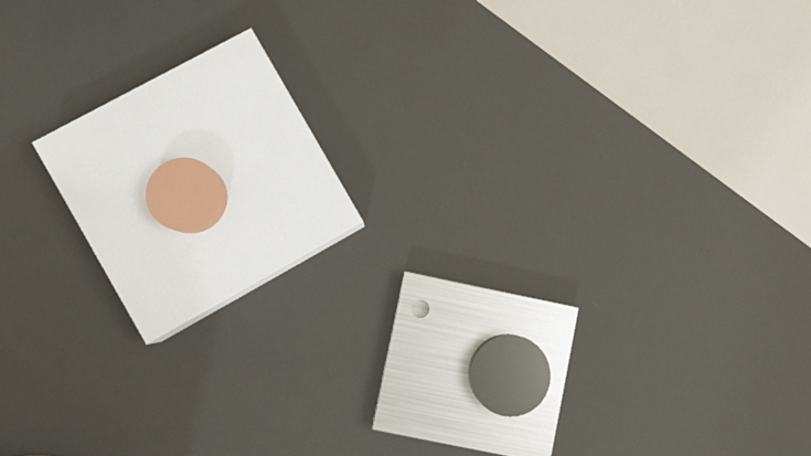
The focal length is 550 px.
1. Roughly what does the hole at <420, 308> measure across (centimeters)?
0.9
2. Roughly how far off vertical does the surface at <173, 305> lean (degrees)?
90
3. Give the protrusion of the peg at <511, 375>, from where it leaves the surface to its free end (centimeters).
0.7
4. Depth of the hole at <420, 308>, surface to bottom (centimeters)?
0.5
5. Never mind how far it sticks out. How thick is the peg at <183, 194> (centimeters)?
3.2
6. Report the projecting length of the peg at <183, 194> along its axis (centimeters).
0.9
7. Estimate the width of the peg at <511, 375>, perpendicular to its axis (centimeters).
3.7
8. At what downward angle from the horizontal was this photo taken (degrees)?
83
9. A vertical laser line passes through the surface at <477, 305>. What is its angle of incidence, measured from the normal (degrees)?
0
